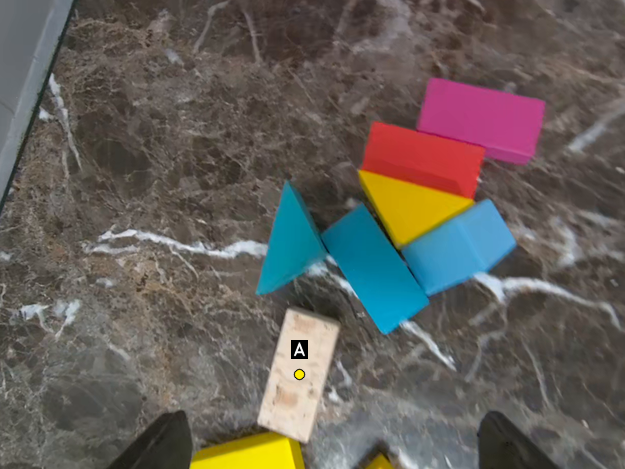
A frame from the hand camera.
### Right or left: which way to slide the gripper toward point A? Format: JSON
{"result": "left"}

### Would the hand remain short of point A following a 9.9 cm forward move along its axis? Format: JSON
{"result": false}

